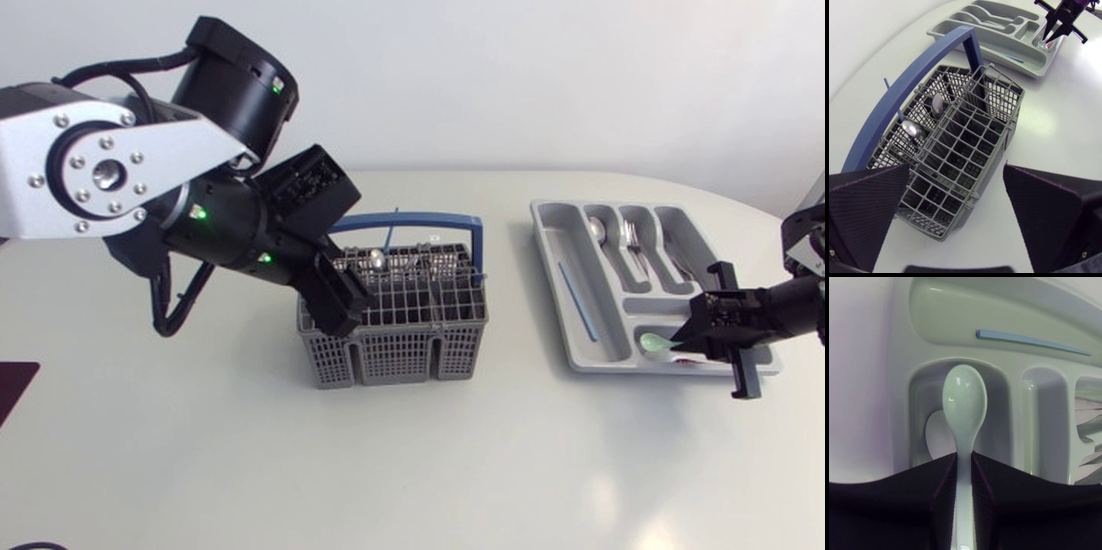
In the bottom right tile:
**Question:** Looking at this photo, would you say the spoon seen at <963, 402> is nearer to the camera than point <998, 340>?
**Answer:** yes

**Question:** Kindly provide the distance between the spoon seen at <963, 402> and point <1061, 332>. Give it in cm. Roughly is fine. Spell it out.
**Answer:** seventeen centimetres

**Question:** Does point <981, 409> fall at a range of less than 8 centimetres from the camera?
**Answer:** no

**Question:** How far does the camera sit from point <871, 312>, in cm? Roughly is fine. Spell it out.
**Answer:** twelve centimetres

**Question:** depth of point <1061, 332>
Give it in cm. Roughly is fine. Spell it out.
**Answer:** nineteen centimetres

**Question:** Point <1073, 291> is it farther from camera than point <1082, 410>?
**Answer:** no

